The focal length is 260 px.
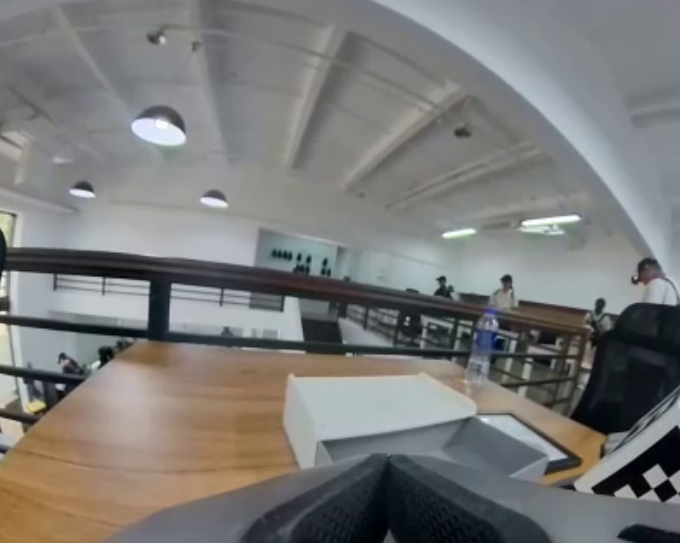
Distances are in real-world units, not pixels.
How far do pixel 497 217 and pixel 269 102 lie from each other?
497.5 cm

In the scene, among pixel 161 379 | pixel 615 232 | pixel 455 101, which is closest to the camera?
pixel 161 379

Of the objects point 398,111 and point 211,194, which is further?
point 211,194

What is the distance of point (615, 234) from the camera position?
356.9 cm

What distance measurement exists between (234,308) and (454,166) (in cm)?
539.4

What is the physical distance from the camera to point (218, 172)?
5.709 meters

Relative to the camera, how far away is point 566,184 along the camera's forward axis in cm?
341.8

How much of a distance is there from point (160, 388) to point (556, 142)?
2250mm

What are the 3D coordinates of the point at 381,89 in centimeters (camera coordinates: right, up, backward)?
(50.0, 260.6, -342.1)

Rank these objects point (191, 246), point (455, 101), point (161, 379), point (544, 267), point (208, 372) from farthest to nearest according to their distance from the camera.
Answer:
point (191, 246) > point (544, 267) > point (455, 101) > point (208, 372) > point (161, 379)

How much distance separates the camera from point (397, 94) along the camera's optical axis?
11.292ft

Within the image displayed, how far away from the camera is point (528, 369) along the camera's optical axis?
6.844ft

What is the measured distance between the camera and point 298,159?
592.1 cm

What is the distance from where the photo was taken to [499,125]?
310.0 cm

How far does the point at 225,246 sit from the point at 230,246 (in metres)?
0.117

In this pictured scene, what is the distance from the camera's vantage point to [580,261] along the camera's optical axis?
4.104 m

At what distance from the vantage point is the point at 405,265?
255.63 inches

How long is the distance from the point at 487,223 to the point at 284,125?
4.641 meters

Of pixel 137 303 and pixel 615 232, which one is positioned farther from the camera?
pixel 137 303

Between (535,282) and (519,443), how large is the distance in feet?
20.271

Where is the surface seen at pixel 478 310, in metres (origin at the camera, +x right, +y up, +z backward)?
(0.636, -0.164, -1.085)

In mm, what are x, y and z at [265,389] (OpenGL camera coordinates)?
(-146, -218, -456)

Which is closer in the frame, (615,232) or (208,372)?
(208,372)
